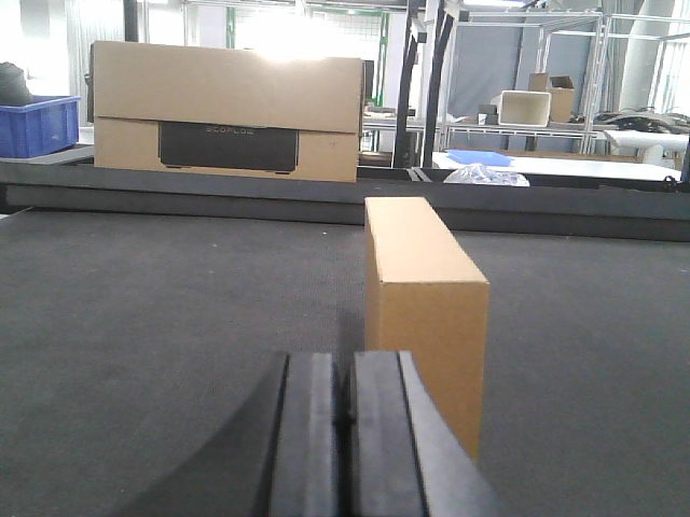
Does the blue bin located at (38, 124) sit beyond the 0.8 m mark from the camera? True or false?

true

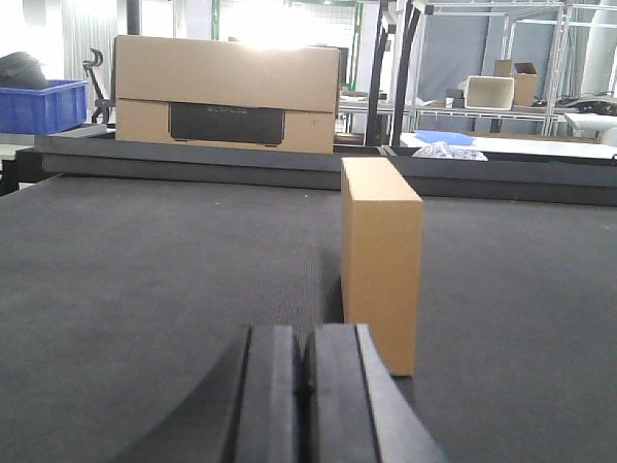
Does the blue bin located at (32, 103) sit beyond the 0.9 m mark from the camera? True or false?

true

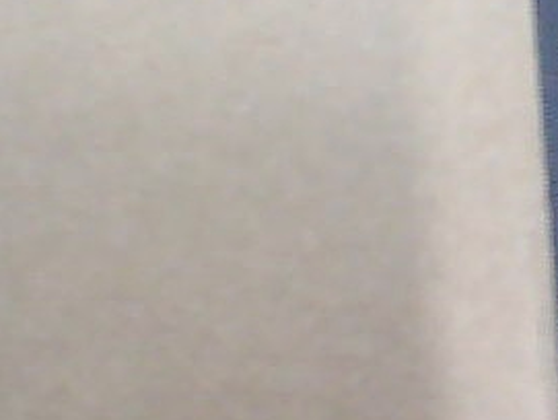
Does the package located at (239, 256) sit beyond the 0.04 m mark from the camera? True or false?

true

